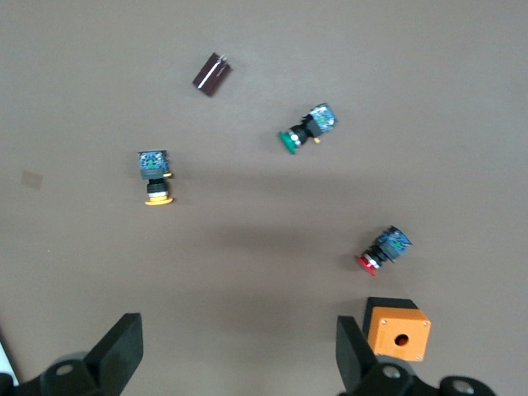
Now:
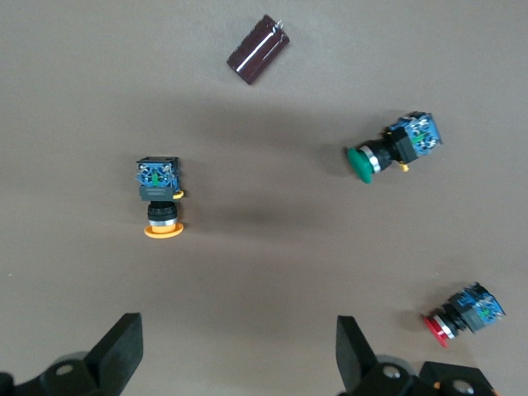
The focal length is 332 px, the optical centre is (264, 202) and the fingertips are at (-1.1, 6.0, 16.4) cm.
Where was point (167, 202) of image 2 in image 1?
[160, 179]
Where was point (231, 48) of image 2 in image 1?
[195, 74]
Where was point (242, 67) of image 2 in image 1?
[202, 86]
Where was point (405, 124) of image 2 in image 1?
[311, 111]
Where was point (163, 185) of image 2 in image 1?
[156, 167]
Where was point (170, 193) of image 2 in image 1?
[162, 172]
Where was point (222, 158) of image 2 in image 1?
[195, 148]
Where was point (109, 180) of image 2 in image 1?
[119, 171]
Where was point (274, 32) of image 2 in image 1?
[219, 62]
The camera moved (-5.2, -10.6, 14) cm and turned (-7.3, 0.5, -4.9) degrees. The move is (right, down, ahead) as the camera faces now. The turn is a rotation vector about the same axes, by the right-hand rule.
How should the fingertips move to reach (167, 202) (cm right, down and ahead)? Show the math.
In image 1: (160, 179)
Lens distortion: small
Corrected for the turn = (160, 179) rotated by (7.3, -0.5, 4.9) degrees = (159, 127)
Parallax in y = 127 - 202 = -75 px
Pixels from centre = 127 - 202 = -75 px
Depth = (focal length · move down - pixels from centre · move ahead) / parallax = (332 · (-10.6) - (-75) · 14) / (-75) = (-3519.2 - (-1050)) / (-75) = -2469.2 / (-75) = 32.9 cm
Right of the camera = (x - centre x) · depth / focal length = (167 - 264) · 32.9 / 332 = -9.6 cm
Down from the camera = (y - centre y) · depth / focal length = (202 - 202) · 32.9 / 332 = 0.0 cm
From the fingertips = (right, down, depth) - fingertips = (-9.6, 0.0, 32.9) - (-1.1, 6.0, 16.4) = (-8.5, -6.0, 16.5) cm
Would closing now pinch that exact spot? no
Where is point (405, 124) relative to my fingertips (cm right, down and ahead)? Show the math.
In image 1: (311, 111)
Lens distortion: small
Corrected for the turn = (311, 111) rotated by (7.3, -0.5, 4.9) degrees = (320, 68)
Parallax in x = 320 - 405 = -85 px
Pixels from centre = 320 - 264 = 56 px
Depth = (focal length · move right - pixels from centre · move ahead) / parallax = (332 · (-5.2) - 56 · 14) / (-85) = (-1726.4 - 784) / (-85) = -2510.4 / (-85) = 29.5 cm
Right of the camera = (x - centre x) · depth / focal length = (405 - 264) · 29.5 / 332 = 12.5 cm
Down from the camera = (y - centre y) · depth / focal length = (124 - 202) · 29.5 / 332 = -6.9 cm
From the fingertips = (right, down, depth) - fingertips = (12.5, -6.9, 29.5) - (-1.1, 6.0, 16.4) = (13.6, -12.9, 13.1) cm
Would closing now pinch that exact spot? no
